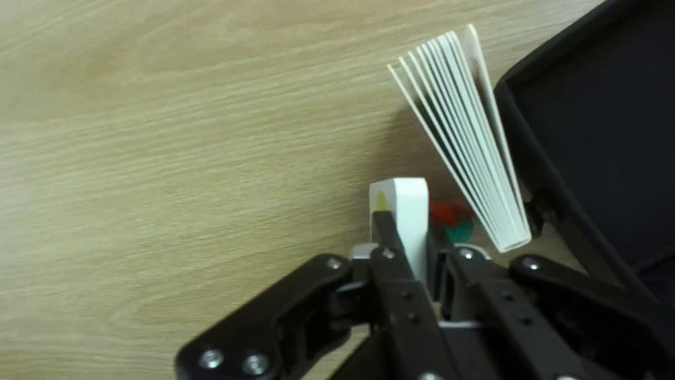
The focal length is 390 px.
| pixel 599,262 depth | 7 in |
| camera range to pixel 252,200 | 11 in |
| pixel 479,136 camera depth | 6 in |
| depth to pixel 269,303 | 4 in |
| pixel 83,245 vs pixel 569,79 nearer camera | pixel 569,79 |
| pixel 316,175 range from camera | 11 in |
